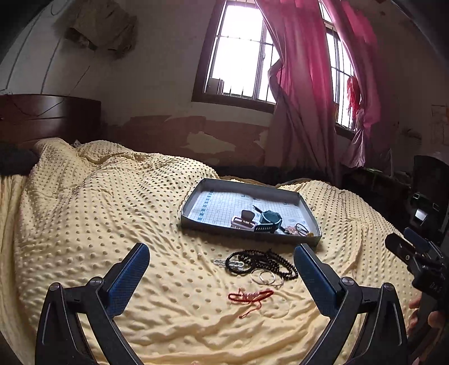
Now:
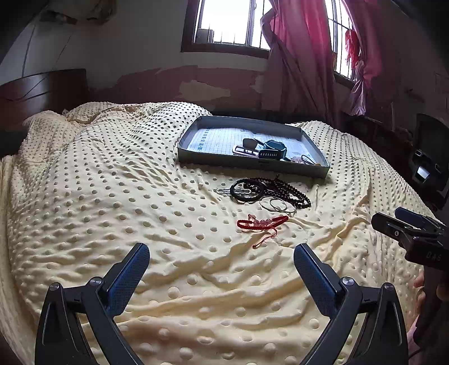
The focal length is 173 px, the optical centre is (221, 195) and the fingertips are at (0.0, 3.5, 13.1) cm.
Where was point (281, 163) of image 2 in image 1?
[275, 236]
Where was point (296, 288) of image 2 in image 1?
[270, 351]
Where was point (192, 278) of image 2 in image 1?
[187, 339]
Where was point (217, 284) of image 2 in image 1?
[206, 345]
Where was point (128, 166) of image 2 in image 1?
[135, 229]
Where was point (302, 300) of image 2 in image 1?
[274, 360]
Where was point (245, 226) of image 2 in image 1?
[235, 298]
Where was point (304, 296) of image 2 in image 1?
[276, 357]
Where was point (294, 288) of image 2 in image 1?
[269, 351]
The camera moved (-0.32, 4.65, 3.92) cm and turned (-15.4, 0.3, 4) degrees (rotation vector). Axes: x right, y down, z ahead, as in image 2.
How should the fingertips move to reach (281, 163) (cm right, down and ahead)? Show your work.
Same point in image 1: (275, 236)
Lens distortion: too large to triangulate
Depth by eye ≈ 34.0 cm
Right of the camera ≈ 12.4 cm
Down from the camera ≈ -6.6 cm
Offset = (right, down, depth) − fingertips = (12.4, -6.6, 34.0) − (0.0, 3.5, 13.1) = (12.4, -10.1, 20.9) cm
Is that point where the fingertips would close? no
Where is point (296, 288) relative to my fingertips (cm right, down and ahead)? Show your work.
Same point in image 1: (270, 351)
Lens distortion: too large to triangulate
Depth by eye ≈ 13.6 cm
Right of the camera ≈ 7.1 cm
Down from the camera ≈ 8.8 cm
Offset = (right, down, depth) − fingertips = (7.1, 8.8, 13.6) − (0.0, 3.5, 13.1) = (7.1, 5.3, 0.5) cm
Is that point where the fingertips would close? no
